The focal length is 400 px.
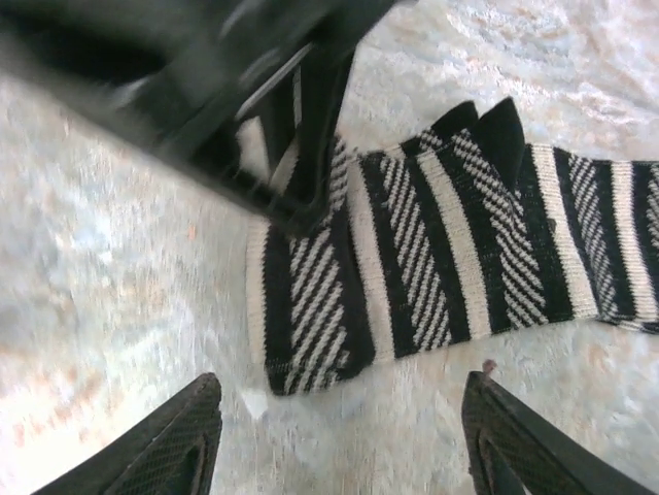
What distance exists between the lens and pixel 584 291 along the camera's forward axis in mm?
179

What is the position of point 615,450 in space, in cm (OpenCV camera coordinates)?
(11.7, 8.4, 16.6)

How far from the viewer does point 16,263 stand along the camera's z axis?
146mm

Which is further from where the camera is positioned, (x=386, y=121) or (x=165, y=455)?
(x=386, y=121)

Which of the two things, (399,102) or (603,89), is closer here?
(399,102)

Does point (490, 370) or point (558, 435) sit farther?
point (490, 370)

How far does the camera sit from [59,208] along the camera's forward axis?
15.4cm

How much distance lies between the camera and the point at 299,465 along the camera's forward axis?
0.143 m

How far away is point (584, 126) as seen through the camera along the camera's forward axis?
8.63 inches

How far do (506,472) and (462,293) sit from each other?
9.5 centimetres

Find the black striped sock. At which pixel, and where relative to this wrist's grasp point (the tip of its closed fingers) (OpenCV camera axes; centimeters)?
[443,259], offset (4.4, -3.0, 7.4)

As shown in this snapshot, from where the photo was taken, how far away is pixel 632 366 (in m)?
0.179

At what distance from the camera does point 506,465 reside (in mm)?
75

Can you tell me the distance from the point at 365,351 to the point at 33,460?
0.377ft

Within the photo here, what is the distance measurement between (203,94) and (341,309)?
10.2 centimetres

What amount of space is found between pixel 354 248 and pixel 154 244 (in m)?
0.079

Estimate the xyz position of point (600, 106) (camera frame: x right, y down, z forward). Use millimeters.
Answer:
(152, -80, 226)

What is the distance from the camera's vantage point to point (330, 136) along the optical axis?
11.9 centimetres
